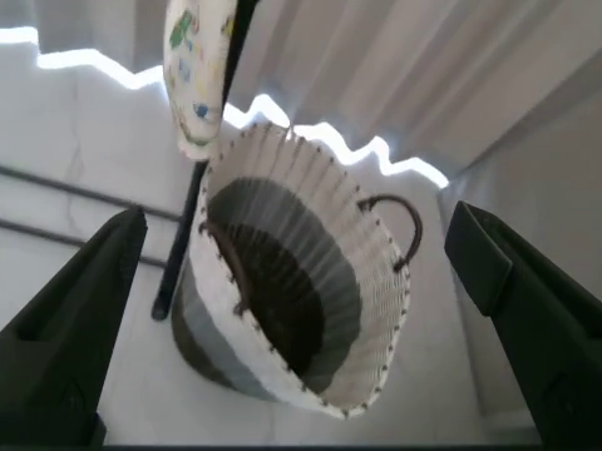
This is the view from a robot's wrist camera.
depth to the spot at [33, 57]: 114 centimeters
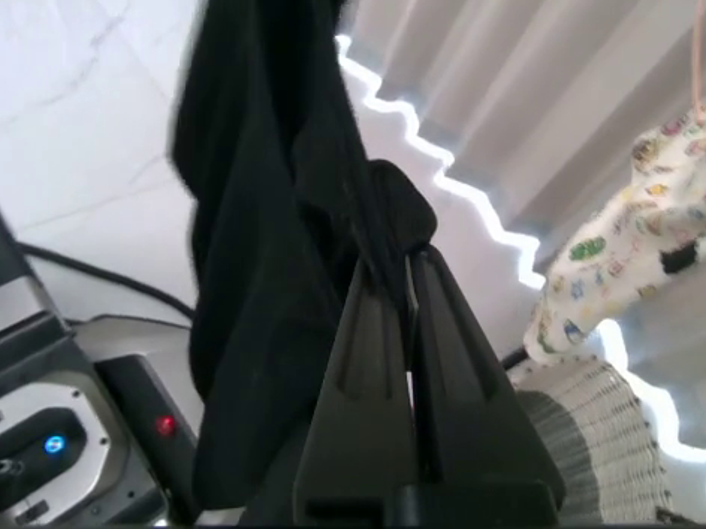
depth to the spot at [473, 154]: 148 centimeters
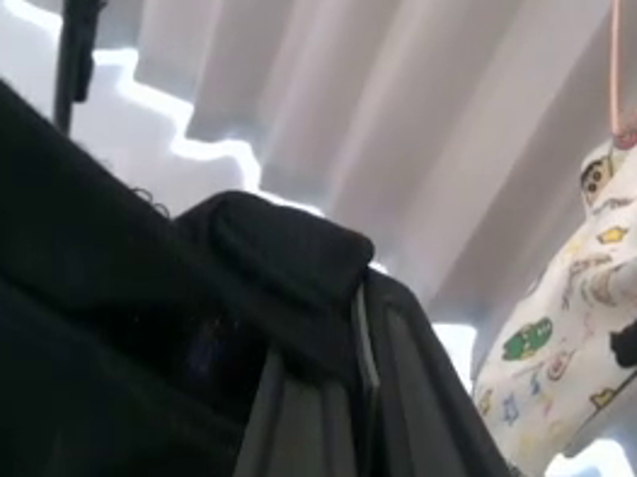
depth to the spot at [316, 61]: 147 centimeters
